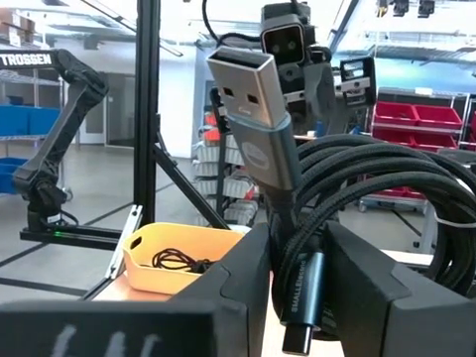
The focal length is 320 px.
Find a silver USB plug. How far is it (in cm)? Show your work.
Position in the image: (243, 68)
Edge pixels: (238, 48), (256, 123)
Apparent span = sqrt((256 - 238)^2 + (123 - 48)^2) = 77 px
Physical span ≈ 1.8 cm
Distance from the camera = focal length * physical span / apparent span = 320 * 1.8 / 77 = 7.5 cm
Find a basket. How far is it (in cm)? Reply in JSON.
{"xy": [205, 243], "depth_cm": 60.7}
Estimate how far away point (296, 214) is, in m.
0.094
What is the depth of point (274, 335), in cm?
44.4
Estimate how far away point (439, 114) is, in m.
3.788
